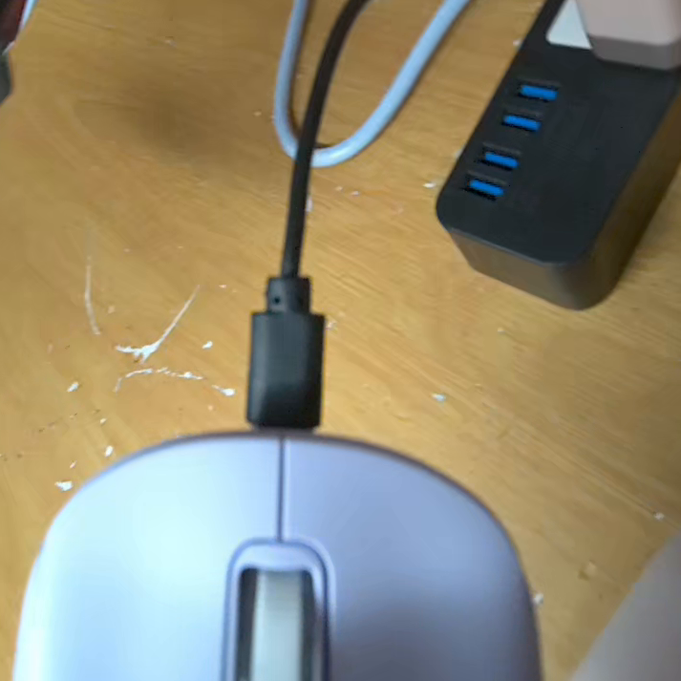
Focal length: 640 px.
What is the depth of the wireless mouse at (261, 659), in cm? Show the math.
True span ~ 5.5 cm
Edges: (15, 659), (538, 659)
Apparent span = 538 - 15 = 523 px
Depth = focal length * true span / apparent span = 640 * 5.5 / 523 = 6.7 cm
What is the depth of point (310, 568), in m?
0.07
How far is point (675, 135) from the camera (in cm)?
17.5
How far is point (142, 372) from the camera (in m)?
0.30
